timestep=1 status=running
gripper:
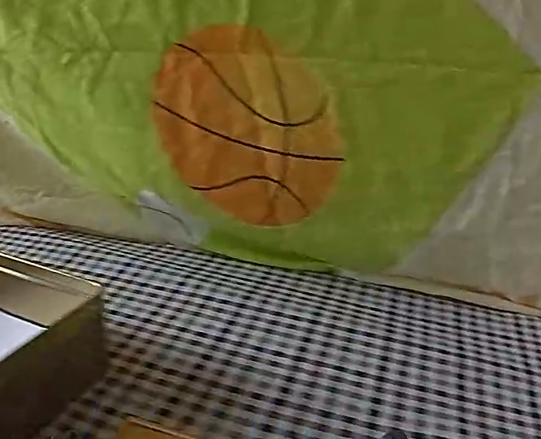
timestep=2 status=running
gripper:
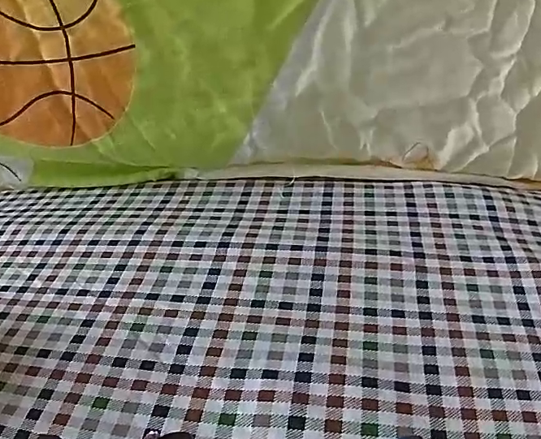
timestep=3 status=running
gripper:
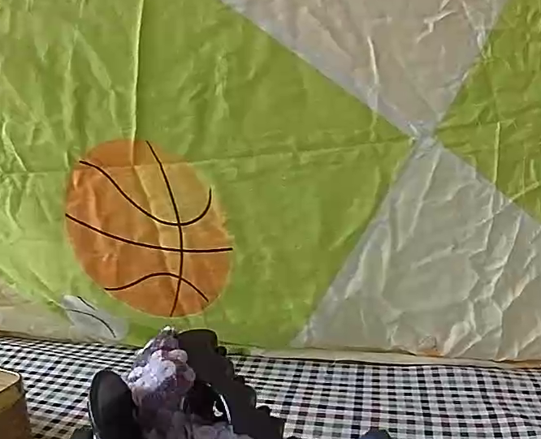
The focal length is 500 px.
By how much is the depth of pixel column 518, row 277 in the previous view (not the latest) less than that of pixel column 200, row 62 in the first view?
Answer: 0.126 m
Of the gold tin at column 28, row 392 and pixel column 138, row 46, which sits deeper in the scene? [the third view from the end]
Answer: pixel column 138, row 46
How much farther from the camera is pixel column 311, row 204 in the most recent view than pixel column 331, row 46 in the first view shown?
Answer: 0.063 m
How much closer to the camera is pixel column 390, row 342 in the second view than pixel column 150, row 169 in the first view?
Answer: 0.197 m
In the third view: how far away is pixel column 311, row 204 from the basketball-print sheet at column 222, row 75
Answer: about 0.132 m
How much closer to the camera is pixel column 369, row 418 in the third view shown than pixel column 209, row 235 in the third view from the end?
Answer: 0.090 m
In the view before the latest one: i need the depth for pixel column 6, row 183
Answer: about 0.367 m
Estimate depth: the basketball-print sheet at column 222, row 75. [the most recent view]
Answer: about 0.414 m
